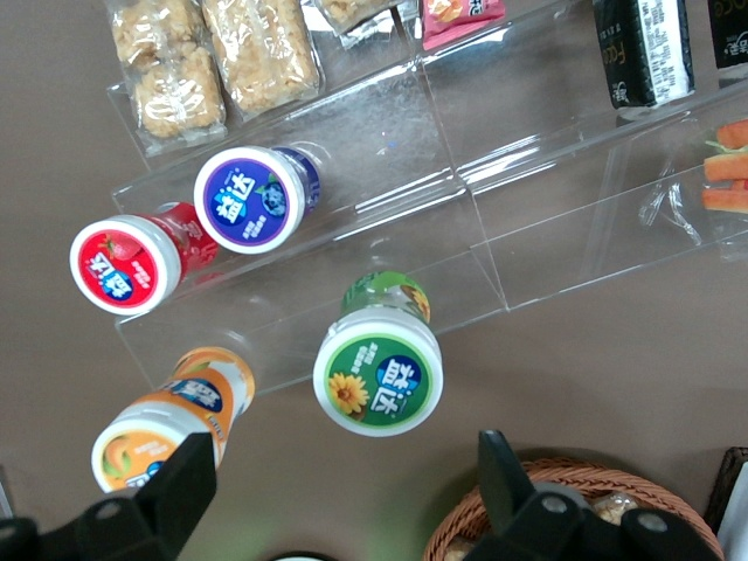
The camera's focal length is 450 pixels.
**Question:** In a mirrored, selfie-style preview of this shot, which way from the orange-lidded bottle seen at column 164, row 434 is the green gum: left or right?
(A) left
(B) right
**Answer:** A

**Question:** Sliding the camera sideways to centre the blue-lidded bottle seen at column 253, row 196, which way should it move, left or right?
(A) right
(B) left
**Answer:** B

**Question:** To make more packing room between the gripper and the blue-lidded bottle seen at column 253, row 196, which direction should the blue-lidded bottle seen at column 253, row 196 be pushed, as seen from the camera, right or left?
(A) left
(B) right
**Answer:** A

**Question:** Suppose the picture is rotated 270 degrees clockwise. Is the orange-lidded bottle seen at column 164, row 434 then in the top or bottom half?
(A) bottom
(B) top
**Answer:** A

